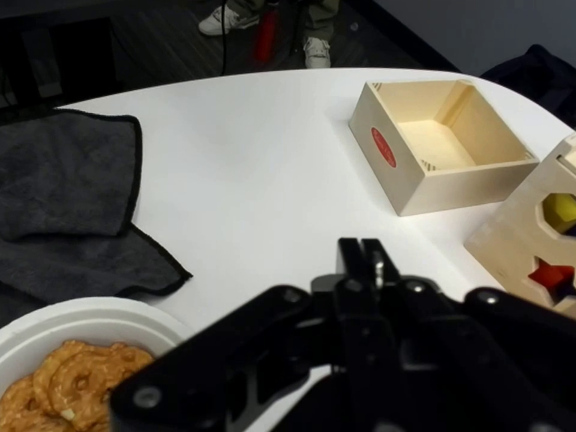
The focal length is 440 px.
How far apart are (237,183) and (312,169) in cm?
8.0

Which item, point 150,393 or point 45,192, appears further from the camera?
point 45,192

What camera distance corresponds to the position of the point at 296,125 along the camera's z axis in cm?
48.2

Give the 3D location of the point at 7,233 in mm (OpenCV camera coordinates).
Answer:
(-207, 13, 320)

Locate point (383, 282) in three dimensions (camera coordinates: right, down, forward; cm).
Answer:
(2.9, 2.0, 13.7)

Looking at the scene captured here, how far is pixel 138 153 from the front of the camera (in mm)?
410

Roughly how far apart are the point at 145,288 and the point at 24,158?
15.1 centimetres

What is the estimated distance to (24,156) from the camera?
1.137 feet

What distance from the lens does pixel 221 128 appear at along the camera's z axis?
457 mm

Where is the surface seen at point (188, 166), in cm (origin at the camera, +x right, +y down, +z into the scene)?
(-9.5, -4.7, 41.8)

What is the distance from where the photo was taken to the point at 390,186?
43.5 centimetres

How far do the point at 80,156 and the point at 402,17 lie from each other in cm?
192.8

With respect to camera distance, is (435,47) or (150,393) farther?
(435,47)

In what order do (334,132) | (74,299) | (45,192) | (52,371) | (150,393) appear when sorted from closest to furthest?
(150,393) → (52,371) → (74,299) → (45,192) → (334,132)

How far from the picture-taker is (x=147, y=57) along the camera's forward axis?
5.646 ft

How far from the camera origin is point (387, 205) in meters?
0.437

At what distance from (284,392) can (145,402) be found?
0.151ft

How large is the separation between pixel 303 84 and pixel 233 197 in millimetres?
199

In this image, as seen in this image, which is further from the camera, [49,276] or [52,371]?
[49,276]

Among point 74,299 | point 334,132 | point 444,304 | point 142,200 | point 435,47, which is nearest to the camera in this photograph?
point 444,304

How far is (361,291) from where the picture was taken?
12.5 centimetres

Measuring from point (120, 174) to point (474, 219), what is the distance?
0.344m

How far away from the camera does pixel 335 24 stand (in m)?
2.067
